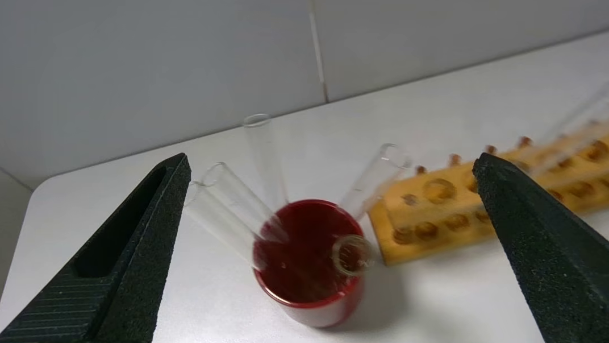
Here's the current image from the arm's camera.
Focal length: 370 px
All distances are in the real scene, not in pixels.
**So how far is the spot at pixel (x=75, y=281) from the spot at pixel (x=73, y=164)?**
In the real scene, the spot at pixel (x=75, y=281) and the spot at pixel (x=73, y=164) are separated by 18.1 inches, point to point.

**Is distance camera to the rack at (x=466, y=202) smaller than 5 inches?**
no

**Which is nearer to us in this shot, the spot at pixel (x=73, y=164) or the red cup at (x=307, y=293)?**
Looking at the spot at pixel (x=73, y=164) and the red cup at (x=307, y=293), what sits nearer the lens is the red cup at (x=307, y=293).

